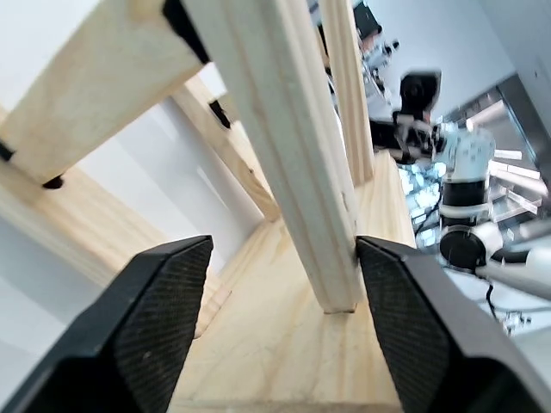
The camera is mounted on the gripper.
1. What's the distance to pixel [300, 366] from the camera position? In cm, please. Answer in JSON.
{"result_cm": 10}
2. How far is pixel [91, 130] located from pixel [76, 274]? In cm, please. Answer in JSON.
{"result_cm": 8}
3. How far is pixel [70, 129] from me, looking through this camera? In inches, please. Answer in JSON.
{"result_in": 4}
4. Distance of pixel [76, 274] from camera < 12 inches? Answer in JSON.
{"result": true}
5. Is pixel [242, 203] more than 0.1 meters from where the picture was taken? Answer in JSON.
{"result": true}
